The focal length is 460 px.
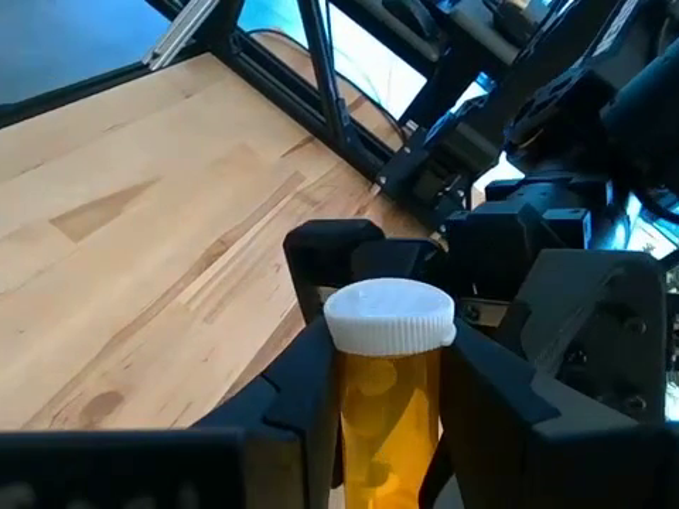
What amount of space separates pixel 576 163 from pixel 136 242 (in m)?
0.363

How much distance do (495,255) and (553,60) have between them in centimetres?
40.0

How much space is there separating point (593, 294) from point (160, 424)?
12.83 inches

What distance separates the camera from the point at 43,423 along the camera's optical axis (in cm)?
31.2

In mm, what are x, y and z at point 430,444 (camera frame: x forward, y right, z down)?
(91, 18, 38)

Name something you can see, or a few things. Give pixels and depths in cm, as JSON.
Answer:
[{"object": "white cap", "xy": [389, 320], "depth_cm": 8.5}]

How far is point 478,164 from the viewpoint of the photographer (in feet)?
1.935

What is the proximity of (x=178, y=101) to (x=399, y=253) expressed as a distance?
19.09 inches

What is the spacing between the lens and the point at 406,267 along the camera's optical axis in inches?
6.10

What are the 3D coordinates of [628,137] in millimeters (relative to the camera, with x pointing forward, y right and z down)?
(202, 129, -52)

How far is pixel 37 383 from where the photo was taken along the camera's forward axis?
1.063 ft

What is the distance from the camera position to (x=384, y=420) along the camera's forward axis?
8.8cm

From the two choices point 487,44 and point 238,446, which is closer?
point 238,446

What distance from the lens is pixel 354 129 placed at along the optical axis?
665mm

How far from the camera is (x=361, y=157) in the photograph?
64.0cm

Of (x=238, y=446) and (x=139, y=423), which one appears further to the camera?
(x=139, y=423)

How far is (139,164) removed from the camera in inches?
18.60

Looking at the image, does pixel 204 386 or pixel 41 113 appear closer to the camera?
pixel 204 386
